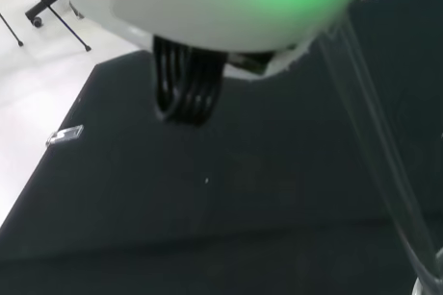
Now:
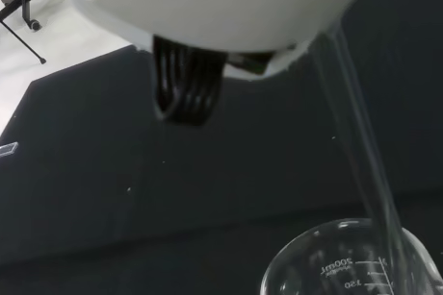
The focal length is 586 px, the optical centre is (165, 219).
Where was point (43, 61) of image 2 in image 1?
[88, 49]
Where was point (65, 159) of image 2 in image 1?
[134, 146]
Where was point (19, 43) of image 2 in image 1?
[65, 30]
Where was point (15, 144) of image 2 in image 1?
[81, 128]
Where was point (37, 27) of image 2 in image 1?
[83, 14]
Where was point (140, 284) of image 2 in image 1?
[221, 283]
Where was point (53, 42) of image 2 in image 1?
[99, 30]
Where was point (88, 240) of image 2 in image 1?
[161, 232]
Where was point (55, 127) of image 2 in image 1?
[122, 113]
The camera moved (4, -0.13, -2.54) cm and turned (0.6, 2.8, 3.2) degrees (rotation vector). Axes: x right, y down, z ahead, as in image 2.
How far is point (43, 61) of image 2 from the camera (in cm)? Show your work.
In image 1: (88, 49)
Lens distortion: small
Corrected for the turn = (88, 49) rotated by (-0.6, -2.8, -3.2) degrees = (50, 60)
Parallax in x = 50 − 43 = 7 px, too small to triangulate
Depth ≈ 286.3 cm
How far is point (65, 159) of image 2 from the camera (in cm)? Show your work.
In image 1: (134, 146)
Lens distortion: small
Corrected for the turn = (134, 146) rotated by (-0.6, -2.8, -3.2) degrees = (101, 155)
Parallax in x = 101 − 65 = 36 px
Pixels from centre = 101 − 165 = -64 px
Depth = (focal length × move right − pixels from centre × move ahead) ÷ parallax = (586 × 4 − (-64) × (-2.54)) ÷ 36 = (2344 − 162.56) ÷ 36 = 2181.44 ÷ 36 = 60.6 cm
